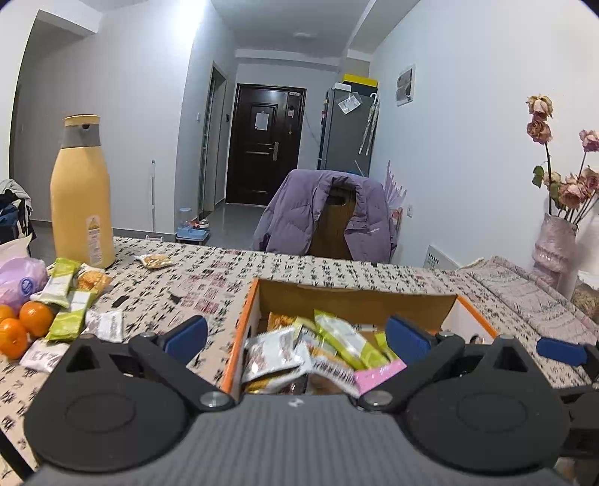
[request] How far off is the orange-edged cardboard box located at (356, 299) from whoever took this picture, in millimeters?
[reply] 398 millimetres
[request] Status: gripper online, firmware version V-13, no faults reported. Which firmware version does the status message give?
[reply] V-13
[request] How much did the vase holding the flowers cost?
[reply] Can't tell from the photo
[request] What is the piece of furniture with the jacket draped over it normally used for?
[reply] Sitting on
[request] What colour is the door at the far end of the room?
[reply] The door is dark brown.
